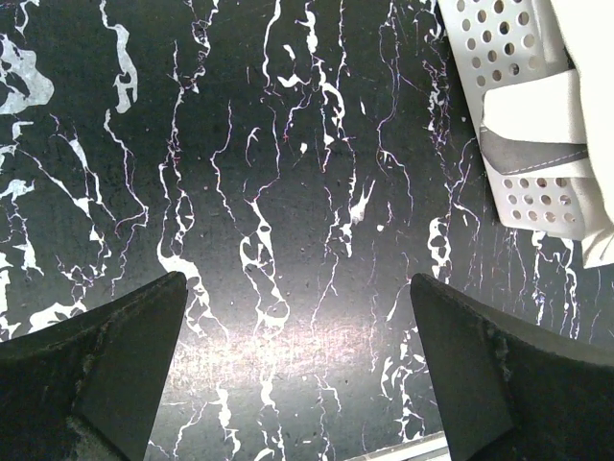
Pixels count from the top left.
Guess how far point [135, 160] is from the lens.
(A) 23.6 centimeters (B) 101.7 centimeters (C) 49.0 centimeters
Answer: (A) 23.6 centimeters
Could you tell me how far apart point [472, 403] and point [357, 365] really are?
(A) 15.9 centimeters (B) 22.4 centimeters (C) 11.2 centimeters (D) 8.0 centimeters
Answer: (B) 22.4 centimeters
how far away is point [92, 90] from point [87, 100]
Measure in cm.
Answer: 0.7 centimeters
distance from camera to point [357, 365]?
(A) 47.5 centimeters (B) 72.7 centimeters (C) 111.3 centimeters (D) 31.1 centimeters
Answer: (D) 31.1 centimeters
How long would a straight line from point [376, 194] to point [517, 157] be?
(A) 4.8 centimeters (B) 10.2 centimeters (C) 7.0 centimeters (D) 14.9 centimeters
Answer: (B) 10.2 centimeters
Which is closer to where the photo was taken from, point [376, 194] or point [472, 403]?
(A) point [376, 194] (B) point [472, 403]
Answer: (B) point [472, 403]
